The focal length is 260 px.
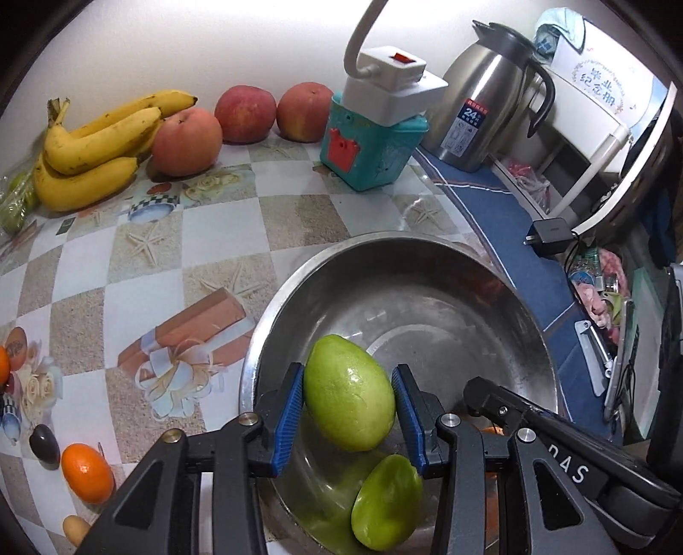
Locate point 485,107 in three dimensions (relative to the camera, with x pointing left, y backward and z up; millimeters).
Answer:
(-201, -262, 278)

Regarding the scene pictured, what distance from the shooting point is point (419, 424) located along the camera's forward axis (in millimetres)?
74

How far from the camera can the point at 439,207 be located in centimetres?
27.3

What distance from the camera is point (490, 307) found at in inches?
7.77

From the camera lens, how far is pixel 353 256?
0.168m

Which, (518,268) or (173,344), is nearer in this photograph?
(173,344)

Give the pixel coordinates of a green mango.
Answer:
(348,391)

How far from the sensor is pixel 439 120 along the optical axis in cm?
31.6

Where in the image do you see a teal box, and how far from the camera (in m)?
[372, 145], 0.199 m

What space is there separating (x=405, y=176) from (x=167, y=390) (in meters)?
0.317

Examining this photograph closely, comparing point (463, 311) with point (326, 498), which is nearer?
point (326, 498)

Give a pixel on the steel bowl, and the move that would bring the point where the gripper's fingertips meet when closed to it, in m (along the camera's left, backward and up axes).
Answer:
(384,273), offset (-0.029, -0.061, 0.054)

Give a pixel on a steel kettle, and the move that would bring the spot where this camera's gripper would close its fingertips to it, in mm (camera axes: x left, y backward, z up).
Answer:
(483, 103), offset (-198, -128, 319)

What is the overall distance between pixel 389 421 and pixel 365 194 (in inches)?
8.54

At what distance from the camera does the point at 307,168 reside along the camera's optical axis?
24.6 cm

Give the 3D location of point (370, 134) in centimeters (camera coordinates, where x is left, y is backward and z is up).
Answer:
(-2.1, -18.9, 14.0)

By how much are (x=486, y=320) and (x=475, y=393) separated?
0.267ft

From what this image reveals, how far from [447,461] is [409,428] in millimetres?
22

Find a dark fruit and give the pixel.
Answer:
(44, 444)

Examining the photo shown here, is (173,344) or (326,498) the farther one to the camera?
(173,344)

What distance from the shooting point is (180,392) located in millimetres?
124

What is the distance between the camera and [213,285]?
16.0cm
